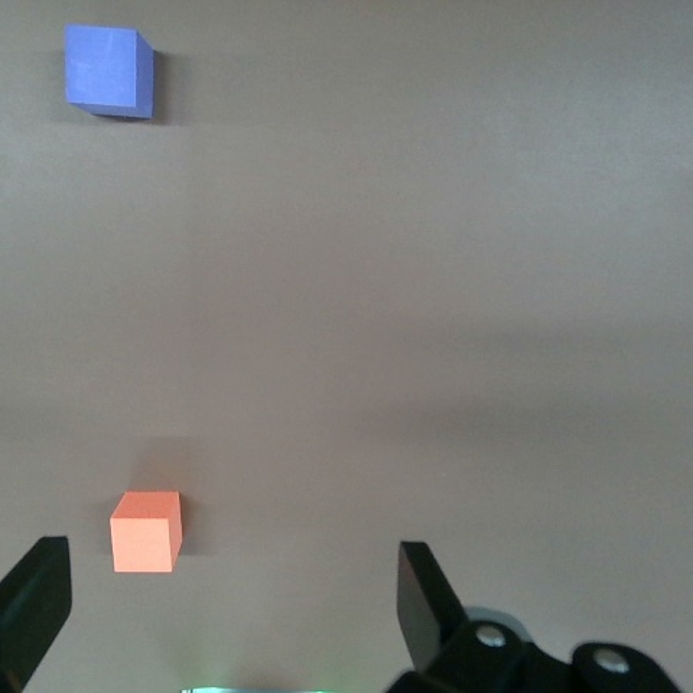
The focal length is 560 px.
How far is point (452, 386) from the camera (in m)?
0.58
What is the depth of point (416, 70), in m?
0.51
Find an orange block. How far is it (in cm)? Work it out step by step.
Pixel: (146, 526)
Edge pixels: (145, 491), (145, 572)
Size in the image = 572 - 491 = 81 px
True size ~ 8.4 cm
Distance from the camera = focal length * true size / size in the image = 560 * 8.4 / 81 = 58.1 cm
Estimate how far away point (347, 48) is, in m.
0.51
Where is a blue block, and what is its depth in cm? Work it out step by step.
Pixel: (107, 58)
Edge pixels: (65, 71), (152, 71)
Size in the image = 152 - 65 = 87 px
True size ~ 7.2 cm
Distance from the camera = focal length * true size / size in the image = 560 * 7.2 / 87 = 46.3 cm
